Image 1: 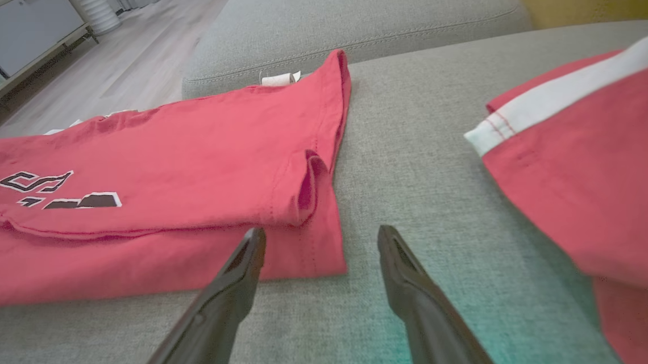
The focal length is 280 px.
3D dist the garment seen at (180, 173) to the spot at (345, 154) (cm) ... 10.7
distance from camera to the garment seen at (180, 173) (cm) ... 18.0
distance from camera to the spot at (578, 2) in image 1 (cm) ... 36.5
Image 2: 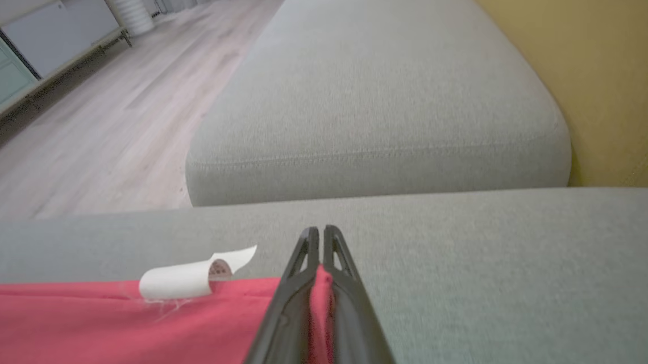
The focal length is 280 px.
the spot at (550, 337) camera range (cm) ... 14.6
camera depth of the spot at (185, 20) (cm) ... 275.6
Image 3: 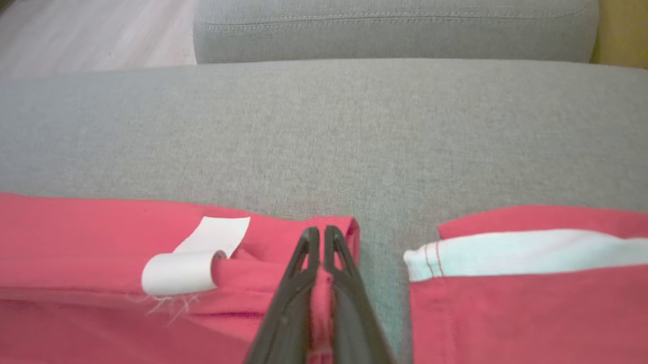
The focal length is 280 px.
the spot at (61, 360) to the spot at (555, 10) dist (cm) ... 54.1
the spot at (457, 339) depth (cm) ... 11.3
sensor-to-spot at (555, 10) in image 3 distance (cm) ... 32.4
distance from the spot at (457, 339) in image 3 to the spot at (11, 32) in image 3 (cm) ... 214.8
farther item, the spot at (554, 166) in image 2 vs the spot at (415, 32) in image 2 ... spot at (415, 32) in image 2
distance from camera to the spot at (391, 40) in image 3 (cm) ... 35.8
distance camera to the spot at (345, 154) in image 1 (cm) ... 16.7
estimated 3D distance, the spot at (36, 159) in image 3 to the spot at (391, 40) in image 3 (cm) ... 39.2
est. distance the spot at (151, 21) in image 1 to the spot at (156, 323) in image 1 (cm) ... 306.8
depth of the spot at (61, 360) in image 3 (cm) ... 14.7
